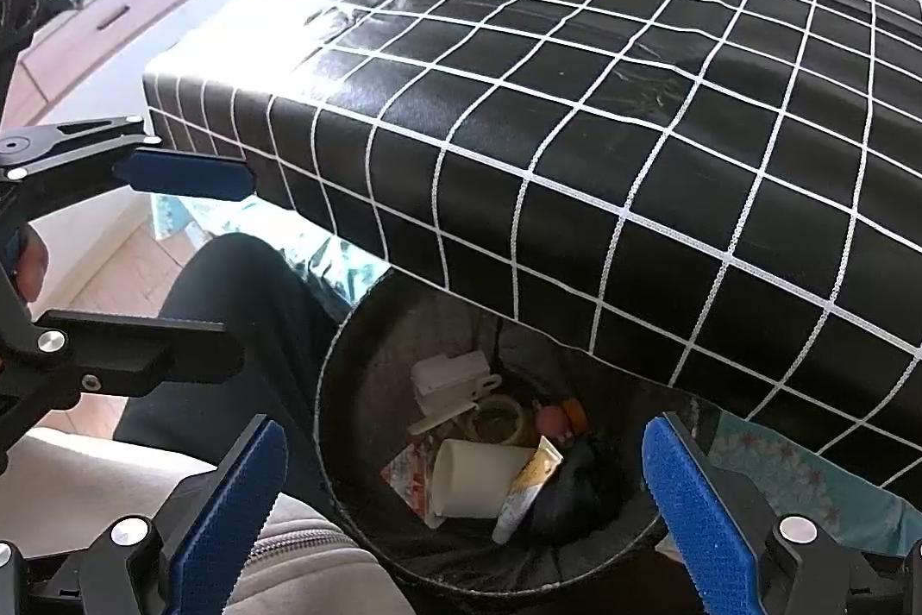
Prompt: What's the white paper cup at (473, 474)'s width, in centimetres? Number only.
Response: 5.8

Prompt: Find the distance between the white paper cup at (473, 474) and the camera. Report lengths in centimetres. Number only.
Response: 36.9

